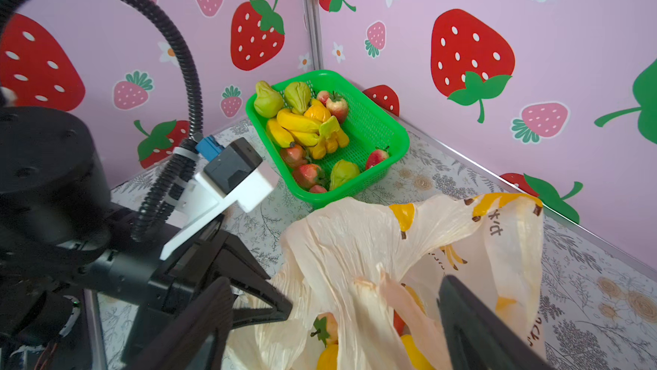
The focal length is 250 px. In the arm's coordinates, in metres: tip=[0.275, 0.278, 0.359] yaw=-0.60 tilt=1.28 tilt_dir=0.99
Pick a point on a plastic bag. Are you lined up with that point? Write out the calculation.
Plastic bag: pixel (358, 247)
Where the gripper would land if lowered straight down: (339, 360)
Offset right in the picture ≈ 0.020 m
Offset up in the picture ≈ 0.083 m
Picture right, in the arm's axes = (cos(yaw), sin(yaw)) = (cos(-0.60), sin(-0.60)) = (0.825, -0.565)
Picture up, in the arm's axes = (-sin(yaw), cos(yaw)) = (0.565, 0.825)
Move = offset right * picture right + offset up * picture up = 0.020 * (0.825, -0.565) + 0.083 * (0.565, 0.825) = (0.063, 0.057) m
New position = tip + move = (0.275, 0.278) + (0.063, 0.057) = (0.338, 0.335) m
Length of the move = sqrt(0.063^2 + 0.057^2) = 0.085 m
Lined up (within 0.02 m)? 0.085 >= 0.02, so no
